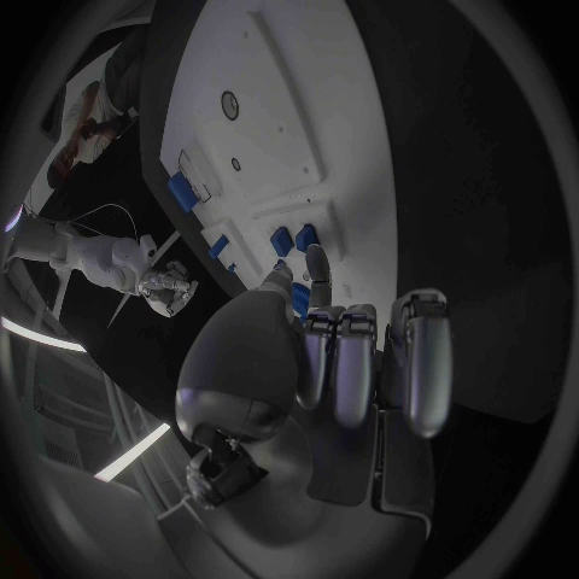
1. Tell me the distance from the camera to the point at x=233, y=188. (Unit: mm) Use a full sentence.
From where the picture was taken, the point at x=233, y=188 is about 193 millimeters away.
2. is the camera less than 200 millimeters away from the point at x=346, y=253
yes
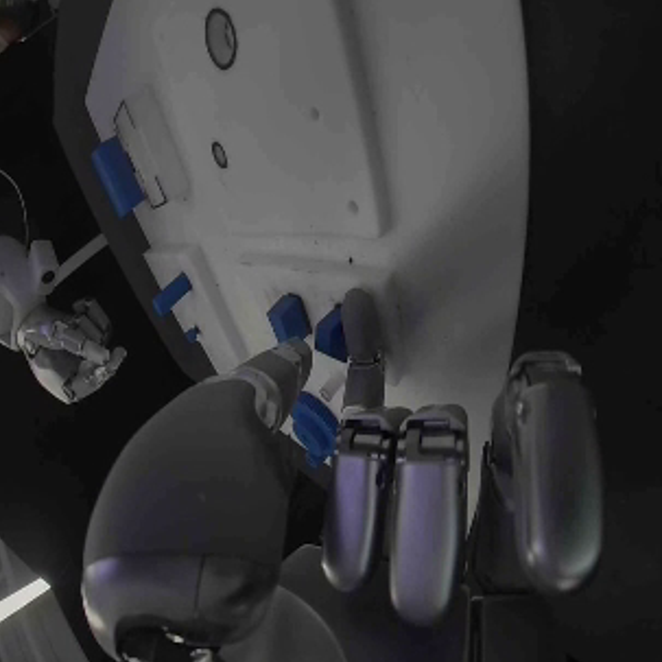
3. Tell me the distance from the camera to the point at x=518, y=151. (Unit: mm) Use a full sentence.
From where the picture was taken, the point at x=518, y=151 is about 73 millimeters away.
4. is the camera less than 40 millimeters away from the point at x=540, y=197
no
